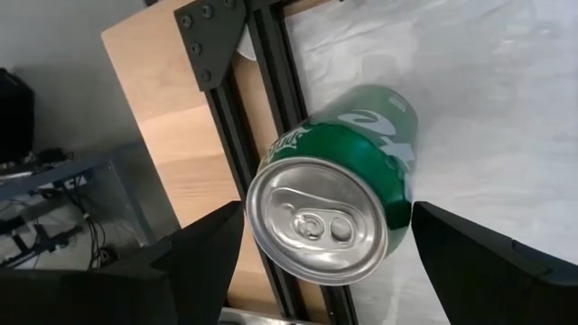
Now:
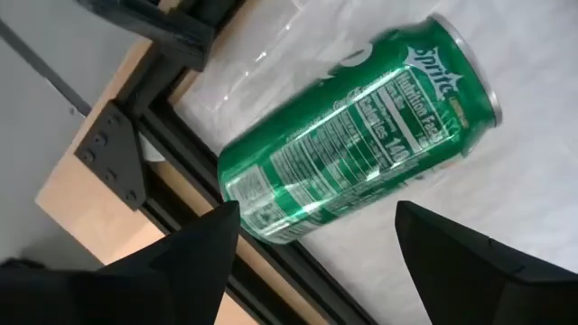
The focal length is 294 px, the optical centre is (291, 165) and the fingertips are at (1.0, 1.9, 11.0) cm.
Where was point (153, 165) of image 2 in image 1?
[237, 59]
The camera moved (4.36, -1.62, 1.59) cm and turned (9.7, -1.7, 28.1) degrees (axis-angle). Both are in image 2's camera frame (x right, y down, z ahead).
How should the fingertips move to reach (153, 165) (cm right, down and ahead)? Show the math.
Same point in image 1: (237, 59)
Lens distortion: small
Corrected for the turn = (237, 59) rotated by (-9.7, 1.7, -28.1) degrees = (217, 145)
Disparity in x = 217 - 153 = 64 px
Pixels from centre = 217 - 291 = -74 px
Depth = (focal length * move right - pixels from centre * move ahead) / disparity = (294 * 4.36 - (-74) * 1.59) / 64 = (1281.84 - (-117.66)) / 64 = 1399.5 / 64 = 21.9 cm
Right of the camera = (x - centre x) * depth / focal length = (153 - 291) * 21.9 / 294 = -10.3 cm
Down from the camera = (y - centre y) * depth / focal length = (165 - 165) * 21.9 / 294 = 0.0 cm
From the fingertips = (right, down, depth) - fingertips = (-10.3, 0.0, 21.9) - (1.0, 1.9, 11.0) = (-11.3, -1.9, 10.9) cm
If I closed now, would that point be between the fingertips? no
